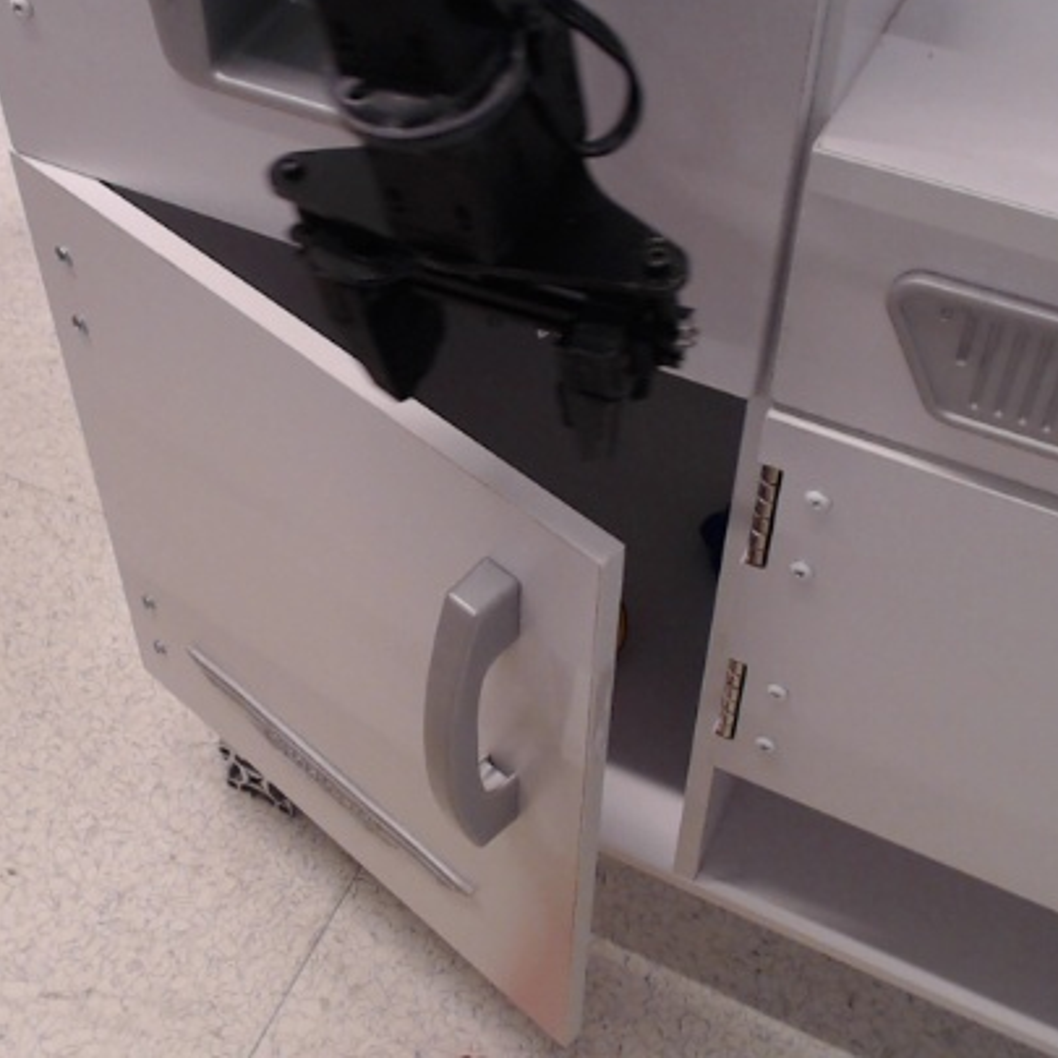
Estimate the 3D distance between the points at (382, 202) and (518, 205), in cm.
2.9
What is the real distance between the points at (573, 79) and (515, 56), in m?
0.038
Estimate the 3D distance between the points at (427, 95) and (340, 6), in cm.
2.4
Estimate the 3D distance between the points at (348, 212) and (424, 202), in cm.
3.0
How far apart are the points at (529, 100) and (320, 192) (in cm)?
5.9
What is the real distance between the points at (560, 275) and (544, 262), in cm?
0.5
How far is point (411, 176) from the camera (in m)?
0.327
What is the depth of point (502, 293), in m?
0.358
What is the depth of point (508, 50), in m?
0.310
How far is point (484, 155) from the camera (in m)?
0.317
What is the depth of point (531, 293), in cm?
35.6
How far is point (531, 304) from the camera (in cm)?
35.6
